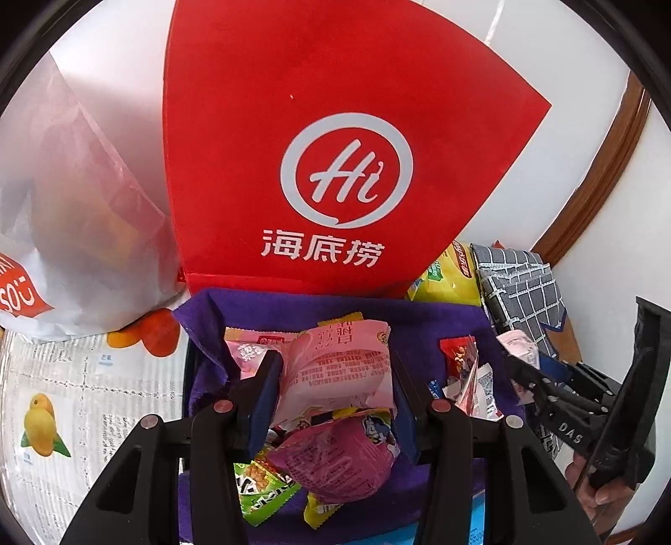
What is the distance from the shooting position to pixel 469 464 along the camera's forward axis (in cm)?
4.8

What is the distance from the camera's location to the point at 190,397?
0.483 feet

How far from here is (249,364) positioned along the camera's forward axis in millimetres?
172

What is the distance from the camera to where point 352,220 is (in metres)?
0.18

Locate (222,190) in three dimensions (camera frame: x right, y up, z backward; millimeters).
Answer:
(-66, 62, -138)

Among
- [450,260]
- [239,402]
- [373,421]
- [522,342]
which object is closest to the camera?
[239,402]

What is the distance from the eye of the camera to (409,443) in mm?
70

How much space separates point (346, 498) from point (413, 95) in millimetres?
234

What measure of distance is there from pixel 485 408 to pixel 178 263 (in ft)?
1.16

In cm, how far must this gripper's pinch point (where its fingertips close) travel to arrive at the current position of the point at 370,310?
12.9

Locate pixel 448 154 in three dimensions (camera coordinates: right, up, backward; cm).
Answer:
(7.5, 8.8, -13.5)

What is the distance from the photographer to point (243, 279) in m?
0.21

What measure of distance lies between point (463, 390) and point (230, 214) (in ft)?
0.73

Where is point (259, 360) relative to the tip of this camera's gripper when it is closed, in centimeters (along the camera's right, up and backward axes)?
(-4.9, -1.3, -3.8)

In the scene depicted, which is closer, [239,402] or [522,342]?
[239,402]

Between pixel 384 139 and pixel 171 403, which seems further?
pixel 171 403

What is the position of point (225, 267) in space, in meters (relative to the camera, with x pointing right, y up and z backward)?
(-0.085, 0.019, -0.195)

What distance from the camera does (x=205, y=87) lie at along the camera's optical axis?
83mm

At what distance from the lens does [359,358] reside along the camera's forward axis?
10.4 centimetres

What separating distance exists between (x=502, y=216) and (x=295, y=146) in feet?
1.38

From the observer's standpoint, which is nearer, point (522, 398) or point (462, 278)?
point (522, 398)

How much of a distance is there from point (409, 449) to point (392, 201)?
149mm

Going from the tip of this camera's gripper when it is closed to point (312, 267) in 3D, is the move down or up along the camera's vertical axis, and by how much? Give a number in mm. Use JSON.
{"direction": "up", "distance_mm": 54}

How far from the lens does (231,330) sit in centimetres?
17.5

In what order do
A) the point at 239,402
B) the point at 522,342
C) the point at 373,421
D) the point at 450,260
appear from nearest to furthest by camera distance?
the point at 239,402, the point at 373,421, the point at 522,342, the point at 450,260

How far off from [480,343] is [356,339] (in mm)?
241

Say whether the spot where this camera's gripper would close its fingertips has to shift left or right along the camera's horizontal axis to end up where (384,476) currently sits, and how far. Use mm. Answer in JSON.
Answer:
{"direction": "right", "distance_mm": 34}
